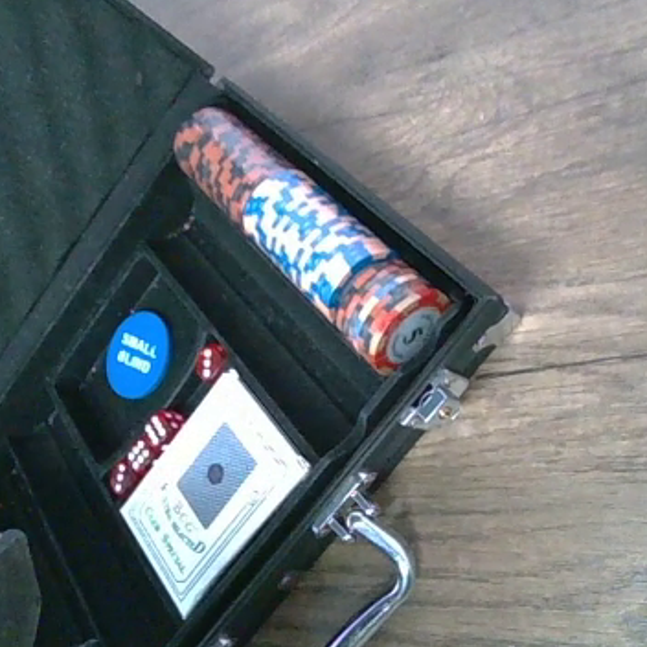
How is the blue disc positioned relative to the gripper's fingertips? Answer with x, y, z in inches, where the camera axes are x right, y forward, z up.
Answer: -4.4, 11.6, 0.5
